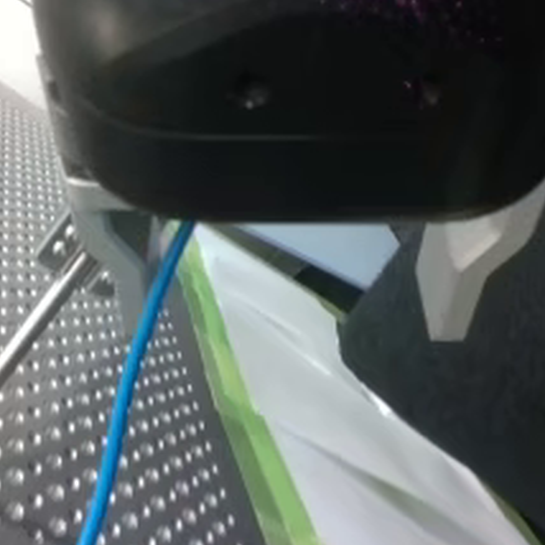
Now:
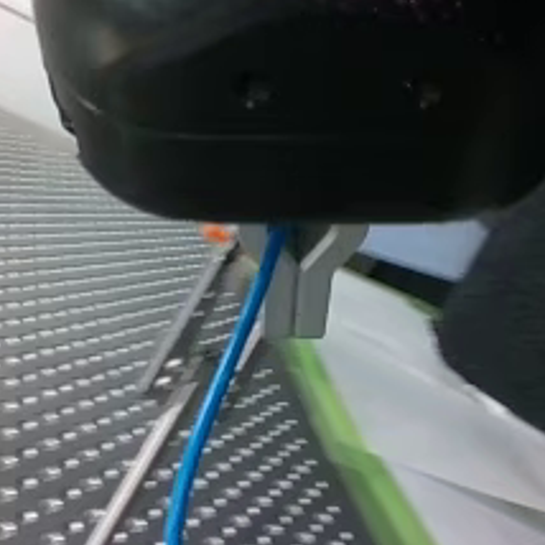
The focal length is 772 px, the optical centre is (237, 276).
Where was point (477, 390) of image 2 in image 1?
[370, 390]
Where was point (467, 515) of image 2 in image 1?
[334, 480]
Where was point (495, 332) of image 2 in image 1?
[394, 339]
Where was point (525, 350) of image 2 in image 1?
[419, 358]
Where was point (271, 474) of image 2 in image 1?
[156, 407]
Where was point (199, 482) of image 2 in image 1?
[87, 397]
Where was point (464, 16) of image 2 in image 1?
on the gripper
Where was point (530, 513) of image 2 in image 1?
[394, 492]
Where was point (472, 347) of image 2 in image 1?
[371, 351]
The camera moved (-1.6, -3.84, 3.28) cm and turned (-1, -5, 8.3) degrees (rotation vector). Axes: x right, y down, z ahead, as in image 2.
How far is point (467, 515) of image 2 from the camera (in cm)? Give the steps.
Same point in image 1: (334, 480)
Lens distortion: small
Corrected for the turn = (334, 480) rotated by (1, 5, -8.3) degrees = (431, 448)
Parallax in y = 448 − 515 = -67 px
Pixels from centre = 448 − 276 = 172 px
Depth = (focal length × move down − pixels from centre × move ahead) ÷ parallax = (772 × (-3.84) − 172 × 3.28) ÷ (-67) = (-2964.48 − 564.16) ÷ (-67) = -3528.64 ÷ (-67) = 52.7 cm
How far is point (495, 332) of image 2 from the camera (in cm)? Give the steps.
Same point in image 1: (394, 339)
Lens distortion: small
Corrected for the turn = (394, 339) rotated by (1, 5, -8.3) degrees = (472, 298)
Parallax in y = 298 − 332 = -34 px
Pixels from centre = 298 − 276 = 22 px
Depth = (focal length × move down − pixels from centre × move ahead) ÷ parallax = (772 × (-3.84) − 22 × 3.28) ÷ (-34) = (-2964.48 − 72.16) ÷ (-34) = -3036.64 ÷ (-34) = 89.3 cm
